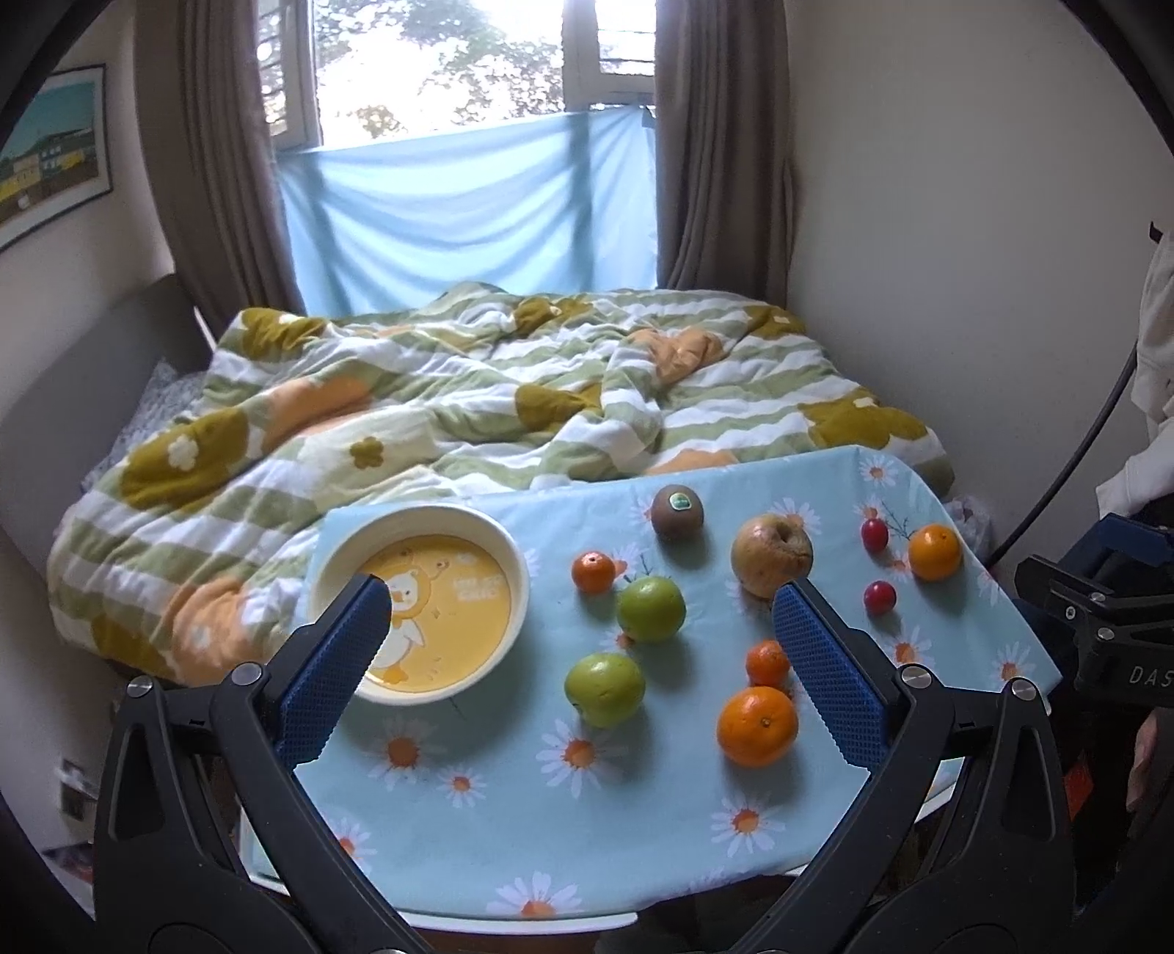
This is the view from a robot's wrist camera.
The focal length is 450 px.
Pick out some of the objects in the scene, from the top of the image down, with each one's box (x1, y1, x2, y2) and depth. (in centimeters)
1. brown curtain: [656, 0, 791, 305], 99.3 cm
2. light blue cloth: [279, 107, 657, 318], 139.9 cm
3. light blue cloth: [297, 448, 1059, 918], 24.1 cm
4. brown kiwi: [650, 484, 704, 542], 40.2 cm
5. yellow bowl: [308, 503, 530, 706], 38.0 cm
6. brown apple: [731, 513, 814, 600], 33.0 cm
7. small red tomato: [861, 517, 889, 554], 37.8 cm
8. small red tomato: [572, 551, 616, 595], 36.5 cm
9. green fruit: [616, 576, 686, 642], 31.6 cm
10. small red tomato: [863, 580, 897, 616], 32.4 cm
11. green fruit: [564, 653, 646, 729], 26.5 cm

